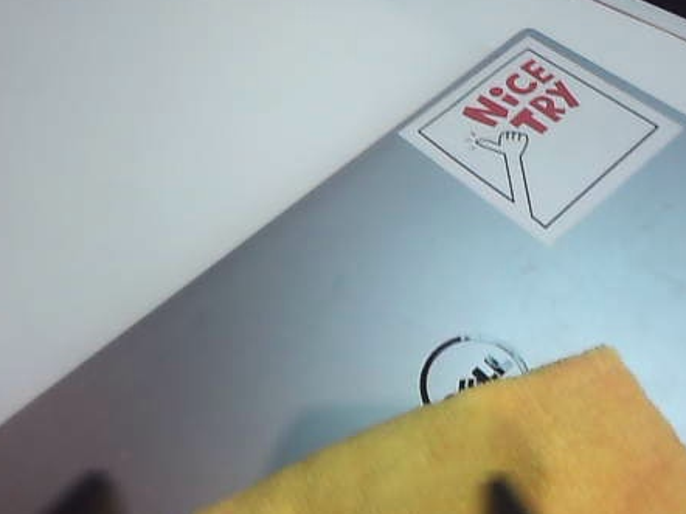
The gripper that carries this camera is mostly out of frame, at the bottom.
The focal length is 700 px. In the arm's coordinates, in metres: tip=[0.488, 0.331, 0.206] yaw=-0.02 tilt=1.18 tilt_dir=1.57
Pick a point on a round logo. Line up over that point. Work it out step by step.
Round logo: at (474, 370)
Going straight down, the gripper lands: below the image
Gap right in the image ≈ 0.040 m
Gap up in the image ≈ 0.084 m
Image right, in the arm's axes = (cos(yaw), sin(yaw)) = (cos(-0.02), sin(-0.02)) = (1.000, -0.020)
Image up, in the arm's axes = (-sin(yaw), cos(yaw)) = (0.020, 1.000)
Move = gap right × image right + gap up × image up = 0.040 × (1.000, -0.020) + 0.084 × (0.020, 1.000) = (0.042, 0.083) m
Goal = tip + move = (0.488, 0.331) + (0.042, 0.083) = (0.530, 0.414) m
Length of the move = √(0.042² + 0.083²) = 0.093 m
Lined up before the move (within 0.02 m)? 0.093 ≥ 0.02, so no
